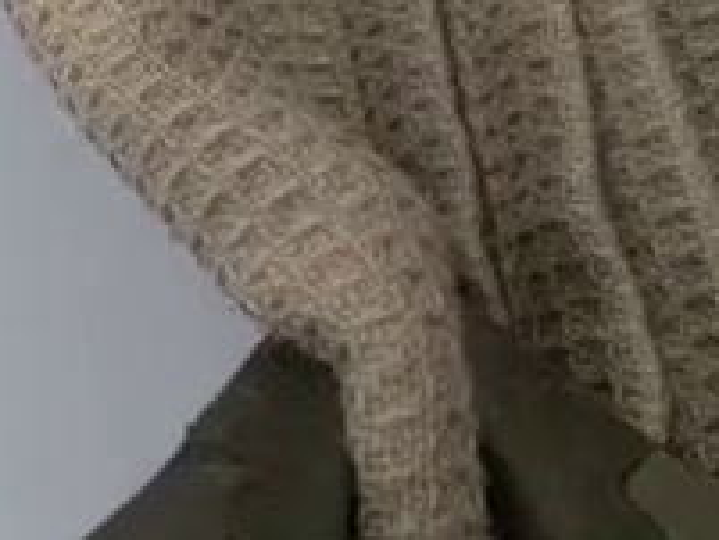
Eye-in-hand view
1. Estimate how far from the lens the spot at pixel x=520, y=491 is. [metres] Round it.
The depth is 0.07 m.
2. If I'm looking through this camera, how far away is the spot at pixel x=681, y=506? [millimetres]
The camera is 69 mm from the spot at pixel x=681, y=506.
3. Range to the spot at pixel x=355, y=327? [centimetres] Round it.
I'd estimate 9 cm.
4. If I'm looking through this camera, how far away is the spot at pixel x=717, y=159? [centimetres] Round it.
That's 12 cm.
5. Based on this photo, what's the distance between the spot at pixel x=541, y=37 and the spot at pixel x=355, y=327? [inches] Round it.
Somewhere around 2 in.
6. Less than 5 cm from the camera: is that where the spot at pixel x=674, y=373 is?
No.
